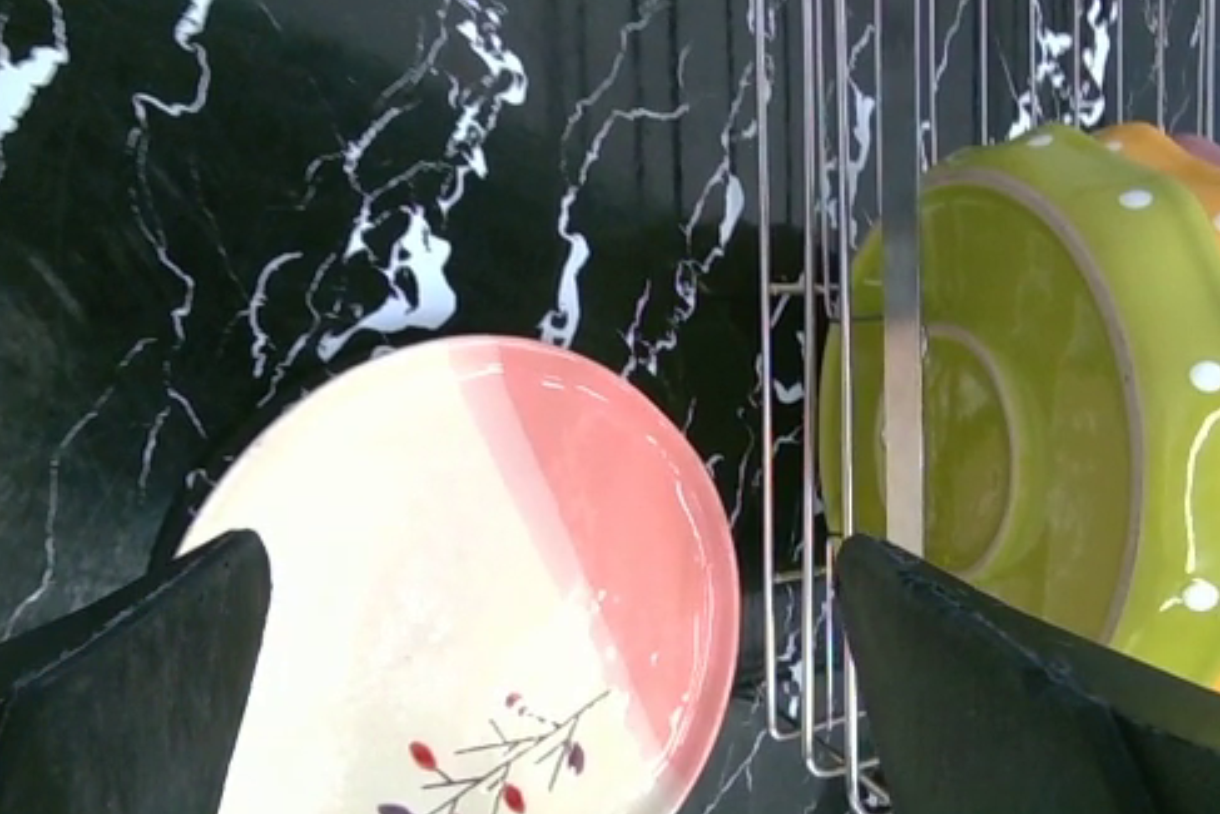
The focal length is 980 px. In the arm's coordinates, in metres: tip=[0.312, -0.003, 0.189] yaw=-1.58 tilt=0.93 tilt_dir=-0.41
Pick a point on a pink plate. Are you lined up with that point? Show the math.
Pink plate: pixel (499, 662)
Going straight down, the gripper lands at: (305, 478)
Error right in the image ≈ 0.067 m
Error up in the image ≈ -0.065 m
Image right, in the arm's axes = (cos(yaw), sin(yaw)) = (cos(-1.58), sin(-1.58)) = (-0.009, -1.000)
Image up, in the arm's axes = (-sin(yaw), cos(yaw)) = (1.000, -0.009)
Move = error right × image right + error up × image up = 0.067 × (-0.009, -1.000) + (-0.065) × (1.000, -0.009) = (-0.066, -0.066) m
Target = tip + move = (0.312, -0.003) + (-0.066, -0.066) = (0.246, -0.069) m
Distance to move = √((-0.066)² + (-0.066)²) = 0.093 m
Lined up (within 0.02 m)? 0.093 ≥ 0.02, so no
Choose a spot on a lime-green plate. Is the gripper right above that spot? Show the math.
Lime-green plate: pixel (1101, 364)
Going straight down, the gripper lands at: (305, 478)
Error right in the image ≈ 0.151 m
Error up in the image ≈ 0.034 m
Image right, in the arm's axes = (cos(yaw), sin(yaw)) = (cos(-1.58), sin(-1.58)) = (-0.009, -1.000)
Image up, in the arm's axes = (-sin(yaw), cos(yaw)) = (1.000, -0.009)
Move = error right × image right + error up × image up = 0.151 × (-0.009, -1.000) + 0.034 × (1.000, -0.009) = (0.033, -0.151) m
Target = tip + move = (0.312, -0.003) + (0.033, -0.151) = (0.345, -0.154) m
Distance to move = √(0.033² + (-0.151)²) = 0.155 m
Lined up (within 0.02 m)? 0.155 ≥ 0.02, so no
